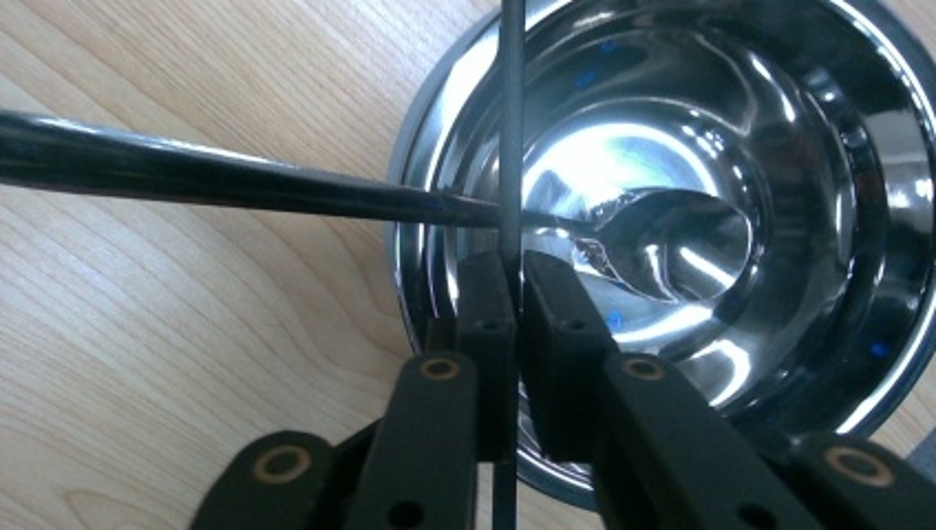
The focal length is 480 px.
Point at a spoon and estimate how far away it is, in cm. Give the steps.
Pixel: (665, 237)
Endpoints: (637, 193), (637, 292)
Apparent size = 292 - 193 = 99 px
Physical size: about 3.0 cm
Distance = focal length * physical size / apparent size = 480 * 3.0 / 99 = 14.5 cm
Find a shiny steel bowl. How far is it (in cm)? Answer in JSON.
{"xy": [751, 102], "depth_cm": 13.3}
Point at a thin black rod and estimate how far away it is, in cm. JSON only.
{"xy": [62, 155], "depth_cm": 6.6}
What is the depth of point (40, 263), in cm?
15.4
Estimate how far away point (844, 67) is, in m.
0.115
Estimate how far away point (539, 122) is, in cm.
13.0
